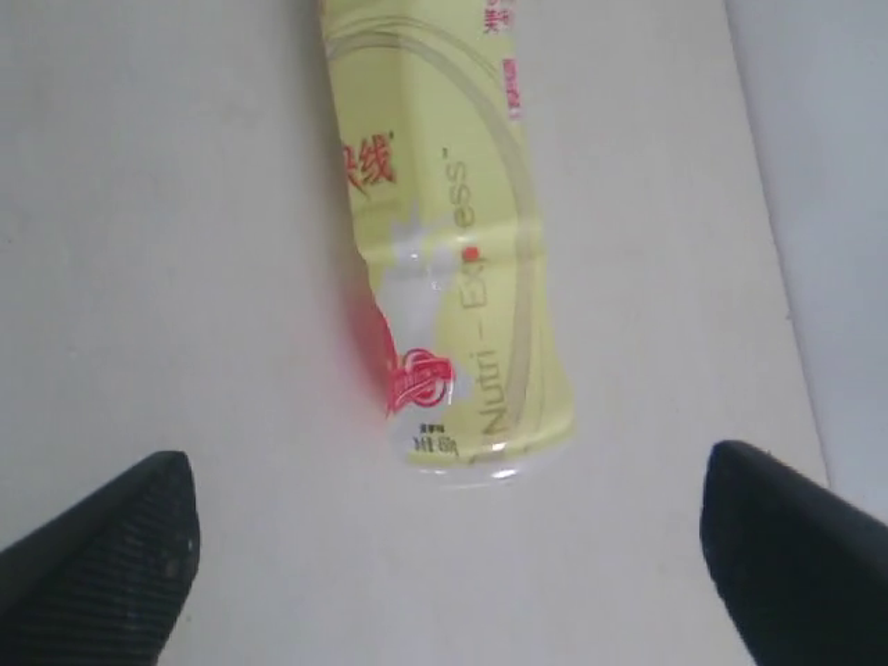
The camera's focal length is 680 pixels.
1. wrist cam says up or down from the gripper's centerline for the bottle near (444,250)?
Up, in the image.
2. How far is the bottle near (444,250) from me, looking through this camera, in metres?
Estimated at 0.206 m.
